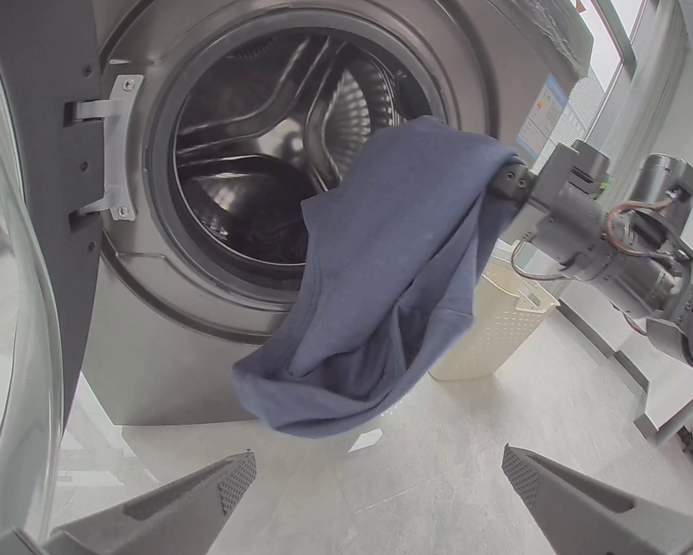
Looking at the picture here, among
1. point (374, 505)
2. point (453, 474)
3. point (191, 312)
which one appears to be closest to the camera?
point (191, 312)

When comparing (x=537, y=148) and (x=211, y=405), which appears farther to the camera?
(x=211, y=405)

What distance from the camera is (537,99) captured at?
26.3 cm

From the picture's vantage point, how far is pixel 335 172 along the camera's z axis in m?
0.535

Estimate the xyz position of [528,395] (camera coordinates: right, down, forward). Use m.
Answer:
(0.686, 0.429, 0.794)

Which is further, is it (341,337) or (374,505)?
(374,505)

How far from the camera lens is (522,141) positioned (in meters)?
0.298

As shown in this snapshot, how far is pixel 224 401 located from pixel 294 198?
1.248 ft

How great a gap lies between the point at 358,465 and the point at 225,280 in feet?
1.428

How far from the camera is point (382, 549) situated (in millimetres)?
310

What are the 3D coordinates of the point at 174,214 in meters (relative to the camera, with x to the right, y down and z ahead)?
(-0.169, -0.066, 0.239)

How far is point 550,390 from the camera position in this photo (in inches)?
34.11

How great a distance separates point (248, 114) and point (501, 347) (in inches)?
34.24

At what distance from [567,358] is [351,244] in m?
1.684

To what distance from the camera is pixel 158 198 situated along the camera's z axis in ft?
0.729

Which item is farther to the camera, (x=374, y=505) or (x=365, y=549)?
(x=374, y=505)

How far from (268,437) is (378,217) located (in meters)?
0.479

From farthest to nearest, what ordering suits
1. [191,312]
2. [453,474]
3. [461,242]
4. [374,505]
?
[453,474], [374,505], [191,312], [461,242]

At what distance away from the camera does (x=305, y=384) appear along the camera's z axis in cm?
18.5

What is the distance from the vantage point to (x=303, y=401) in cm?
17.7

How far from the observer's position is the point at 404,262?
0.544ft

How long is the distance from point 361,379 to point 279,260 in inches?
10.56

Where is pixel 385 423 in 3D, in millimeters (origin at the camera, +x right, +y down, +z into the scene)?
(90, 341, 558)
